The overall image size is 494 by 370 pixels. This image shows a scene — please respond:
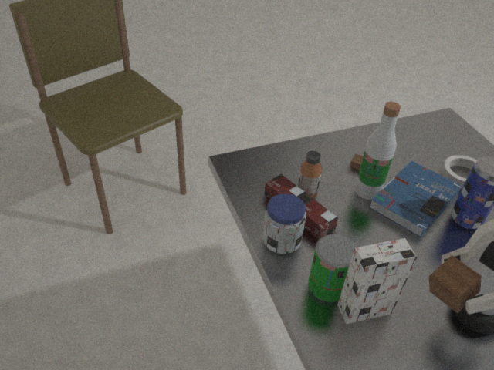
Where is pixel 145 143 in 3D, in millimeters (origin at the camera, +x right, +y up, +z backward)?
(-521, 212, -2496)

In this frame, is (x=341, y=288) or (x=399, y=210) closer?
(x=341, y=288)

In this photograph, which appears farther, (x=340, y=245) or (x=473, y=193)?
(x=473, y=193)

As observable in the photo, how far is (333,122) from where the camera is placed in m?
2.705

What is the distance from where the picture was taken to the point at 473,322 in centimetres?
84.1

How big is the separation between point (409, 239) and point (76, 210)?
5.151ft

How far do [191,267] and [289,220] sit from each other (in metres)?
1.115

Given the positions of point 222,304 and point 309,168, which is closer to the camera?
point 309,168

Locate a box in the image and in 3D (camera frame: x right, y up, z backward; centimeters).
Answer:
[315, 212], at (14.0, -5.6, -99.8)

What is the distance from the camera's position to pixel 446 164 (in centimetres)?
115.2

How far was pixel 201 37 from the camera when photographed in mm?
3380

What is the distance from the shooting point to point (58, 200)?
2174 millimetres

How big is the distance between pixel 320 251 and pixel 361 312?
12.9 centimetres

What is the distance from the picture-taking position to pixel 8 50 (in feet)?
10.285

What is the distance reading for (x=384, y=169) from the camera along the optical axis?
103.0 cm

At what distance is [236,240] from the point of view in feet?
6.725

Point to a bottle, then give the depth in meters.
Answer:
(310, 173), 1.027 meters

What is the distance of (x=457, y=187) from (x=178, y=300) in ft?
3.667

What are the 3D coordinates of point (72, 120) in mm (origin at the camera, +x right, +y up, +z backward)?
(-663, 245, -1849)
